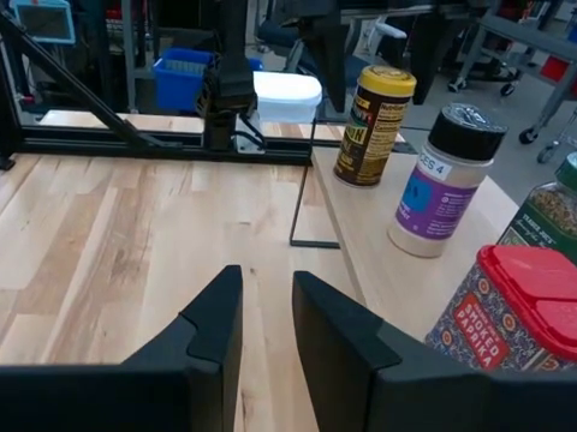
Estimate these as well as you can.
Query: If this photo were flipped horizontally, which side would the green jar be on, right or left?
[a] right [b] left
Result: [b] left
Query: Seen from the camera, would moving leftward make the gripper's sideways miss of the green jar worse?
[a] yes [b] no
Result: [a] yes
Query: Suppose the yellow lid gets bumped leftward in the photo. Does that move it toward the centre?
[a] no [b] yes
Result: [b] yes
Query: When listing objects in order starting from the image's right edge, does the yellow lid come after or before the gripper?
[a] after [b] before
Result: [b] before
